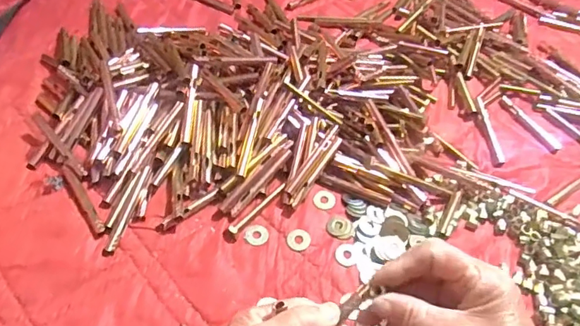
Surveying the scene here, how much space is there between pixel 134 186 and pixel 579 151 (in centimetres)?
48.7

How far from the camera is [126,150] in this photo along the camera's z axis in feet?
1.567

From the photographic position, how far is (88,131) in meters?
0.498

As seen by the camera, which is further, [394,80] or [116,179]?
[394,80]

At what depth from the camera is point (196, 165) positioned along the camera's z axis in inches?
19.01

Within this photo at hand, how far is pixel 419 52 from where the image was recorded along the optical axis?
60.4 centimetres

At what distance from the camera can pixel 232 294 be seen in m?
0.417

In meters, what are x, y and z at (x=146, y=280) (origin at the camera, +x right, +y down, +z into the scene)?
(-0.124, 0.102, 0.420)

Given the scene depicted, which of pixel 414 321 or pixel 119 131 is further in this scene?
pixel 119 131

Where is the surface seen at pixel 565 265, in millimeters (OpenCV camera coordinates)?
(252, 93, 444)

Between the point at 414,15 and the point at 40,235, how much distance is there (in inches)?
20.30

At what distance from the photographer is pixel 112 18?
2.028 feet

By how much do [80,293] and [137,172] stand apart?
121 millimetres

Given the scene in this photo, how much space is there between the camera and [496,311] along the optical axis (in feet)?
0.940

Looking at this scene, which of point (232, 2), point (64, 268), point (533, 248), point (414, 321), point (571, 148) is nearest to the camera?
point (414, 321)

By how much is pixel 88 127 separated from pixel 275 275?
0.808 feet

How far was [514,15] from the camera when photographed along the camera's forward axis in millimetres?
713

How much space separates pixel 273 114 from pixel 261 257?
0.498 feet

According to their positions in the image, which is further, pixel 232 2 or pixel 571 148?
pixel 232 2

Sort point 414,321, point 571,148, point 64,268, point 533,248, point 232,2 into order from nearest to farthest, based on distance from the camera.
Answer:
point 414,321, point 64,268, point 533,248, point 571,148, point 232,2

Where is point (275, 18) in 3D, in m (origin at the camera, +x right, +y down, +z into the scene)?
(-0.019, -0.196, 0.657)

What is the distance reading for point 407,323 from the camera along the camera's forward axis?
0.305 metres

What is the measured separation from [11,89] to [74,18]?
13.7 cm
